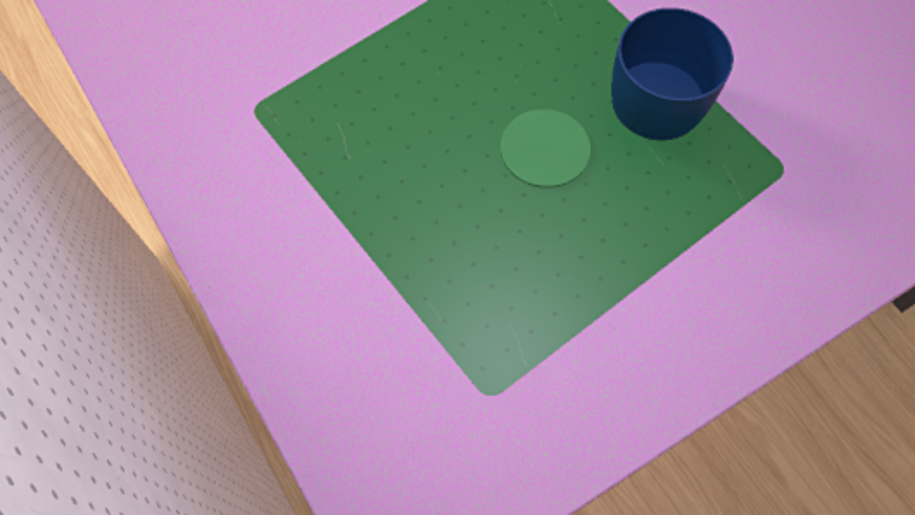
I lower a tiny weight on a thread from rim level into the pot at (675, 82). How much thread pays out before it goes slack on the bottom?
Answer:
~8.1 centimetres
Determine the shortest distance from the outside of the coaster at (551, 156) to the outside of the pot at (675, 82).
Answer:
~4.3 centimetres
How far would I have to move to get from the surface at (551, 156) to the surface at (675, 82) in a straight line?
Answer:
~18.4 centimetres
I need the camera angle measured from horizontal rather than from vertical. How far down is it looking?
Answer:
~65°
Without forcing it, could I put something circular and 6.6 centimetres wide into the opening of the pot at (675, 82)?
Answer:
yes
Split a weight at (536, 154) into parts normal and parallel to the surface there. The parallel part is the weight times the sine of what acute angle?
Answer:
~0°
